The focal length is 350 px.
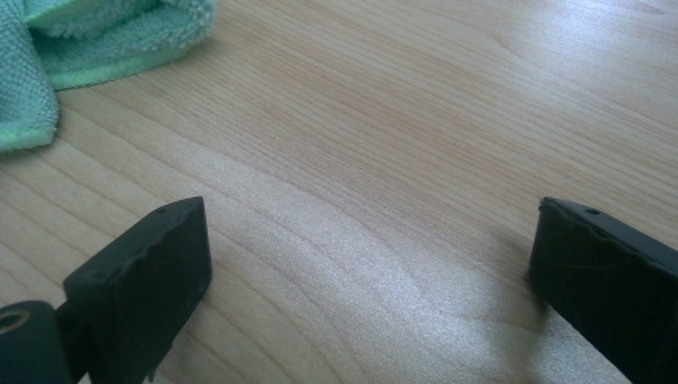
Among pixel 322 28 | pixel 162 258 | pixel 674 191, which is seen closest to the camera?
pixel 162 258

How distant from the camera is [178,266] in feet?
0.235

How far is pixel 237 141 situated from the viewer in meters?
0.119

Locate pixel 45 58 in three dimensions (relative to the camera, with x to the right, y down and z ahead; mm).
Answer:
(-107, -49, 126)

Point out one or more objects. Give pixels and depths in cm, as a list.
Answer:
- cloth (82, 39): 12.6 cm

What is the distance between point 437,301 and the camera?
9.4 cm

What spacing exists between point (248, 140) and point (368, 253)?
56 millimetres

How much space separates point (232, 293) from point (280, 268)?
0.015 meters

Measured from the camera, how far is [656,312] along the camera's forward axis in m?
0.058

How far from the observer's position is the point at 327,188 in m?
0.110

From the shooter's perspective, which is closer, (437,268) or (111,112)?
(437,268)

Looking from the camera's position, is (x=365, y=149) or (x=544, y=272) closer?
(x=544, y=272)

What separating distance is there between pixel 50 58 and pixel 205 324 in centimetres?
11.4

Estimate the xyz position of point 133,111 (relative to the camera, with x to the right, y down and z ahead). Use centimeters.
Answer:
(-7.4, -2.9, 12.5)

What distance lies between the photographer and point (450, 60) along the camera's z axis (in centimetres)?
13.6

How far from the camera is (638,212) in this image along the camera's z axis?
106 millimetres

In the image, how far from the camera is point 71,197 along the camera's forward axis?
109 millimetres
